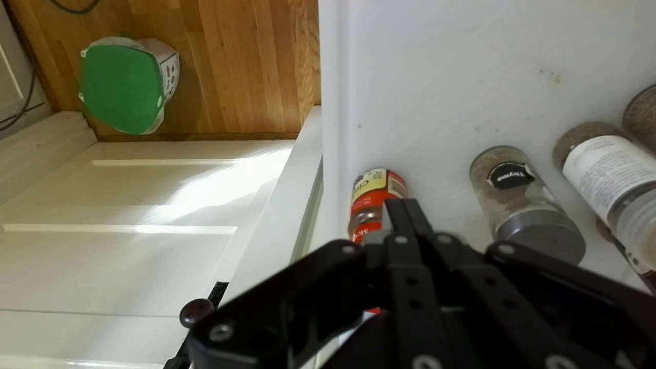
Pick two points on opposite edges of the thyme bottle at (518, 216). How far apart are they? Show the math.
Real size ≈ 4.3 cm
Endpoints: (492, 235), (551, 193)
Size in pixels = √((551 - 492)² + (235 - 193)²) = 72 px
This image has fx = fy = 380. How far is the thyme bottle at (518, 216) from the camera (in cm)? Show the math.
Depth = focal length × real size / size in pixels = 380 × 4.3 / 72 = 22.7 cm
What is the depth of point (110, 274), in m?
0.810
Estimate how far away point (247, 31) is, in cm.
119.4
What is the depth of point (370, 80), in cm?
26.5
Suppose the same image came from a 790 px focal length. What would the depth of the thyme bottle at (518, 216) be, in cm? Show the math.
Depth = focal length × real size / size in pixels = 790 × 4.3 / 72 = 47.2 cm
